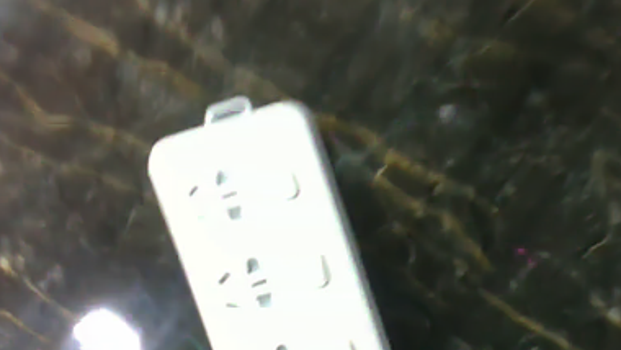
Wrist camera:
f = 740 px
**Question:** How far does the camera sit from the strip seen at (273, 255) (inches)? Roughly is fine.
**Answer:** Depth: 13 inches.

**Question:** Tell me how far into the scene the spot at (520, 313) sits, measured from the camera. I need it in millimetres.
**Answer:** That's 347 millimetres.

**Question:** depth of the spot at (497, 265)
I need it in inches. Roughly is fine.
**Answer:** 14 inches, roughly.

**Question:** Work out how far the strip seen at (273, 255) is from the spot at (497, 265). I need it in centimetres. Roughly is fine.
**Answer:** Around 11 centimetres, point to point.

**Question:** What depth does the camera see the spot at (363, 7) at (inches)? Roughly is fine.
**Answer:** Around 14 inches.

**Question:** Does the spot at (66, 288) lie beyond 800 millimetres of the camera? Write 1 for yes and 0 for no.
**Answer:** 0

